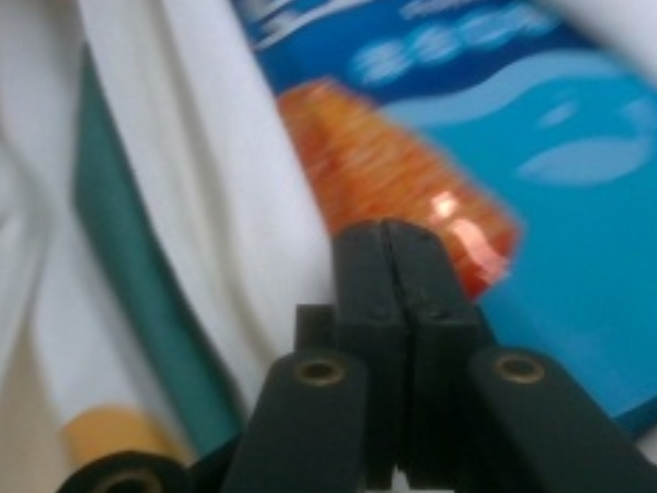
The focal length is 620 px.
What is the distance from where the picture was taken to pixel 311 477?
55 millimetres

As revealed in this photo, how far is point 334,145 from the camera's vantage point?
0.492 feet

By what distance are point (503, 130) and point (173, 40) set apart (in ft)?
0.276

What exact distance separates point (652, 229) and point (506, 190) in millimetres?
31

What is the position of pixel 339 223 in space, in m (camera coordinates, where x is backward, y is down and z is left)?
(-0.137, -0.005, -0.002)

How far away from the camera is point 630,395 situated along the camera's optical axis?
4.34 inches

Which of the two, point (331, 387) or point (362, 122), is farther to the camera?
point (362, 122)

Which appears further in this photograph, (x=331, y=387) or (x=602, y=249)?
(x=602, y=249)

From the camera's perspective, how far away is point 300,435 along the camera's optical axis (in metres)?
0.060

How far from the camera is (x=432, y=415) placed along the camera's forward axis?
7.7 cm

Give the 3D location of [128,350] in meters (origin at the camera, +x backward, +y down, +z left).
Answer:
(-0.153, 0.026, 0.050)

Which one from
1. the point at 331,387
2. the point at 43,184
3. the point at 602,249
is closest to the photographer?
the point at 331,387

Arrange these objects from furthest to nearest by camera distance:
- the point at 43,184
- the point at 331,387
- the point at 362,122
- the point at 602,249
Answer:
the point at 43,184 → the point at 362,122 → the point at 602,249 → the point at 331,387

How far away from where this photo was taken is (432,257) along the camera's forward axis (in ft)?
0.304

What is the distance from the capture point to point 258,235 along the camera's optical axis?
0.117 m

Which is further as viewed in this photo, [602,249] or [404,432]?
[602,249]

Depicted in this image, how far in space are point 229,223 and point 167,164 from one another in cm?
2.3

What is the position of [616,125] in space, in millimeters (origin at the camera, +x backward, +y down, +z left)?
(-147, -29, -69)

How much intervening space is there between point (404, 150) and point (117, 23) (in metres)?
0.080

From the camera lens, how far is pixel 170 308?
0.136 metres

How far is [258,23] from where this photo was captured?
0.179 metres

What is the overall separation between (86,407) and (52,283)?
1.61 inches

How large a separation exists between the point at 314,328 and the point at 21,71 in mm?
161
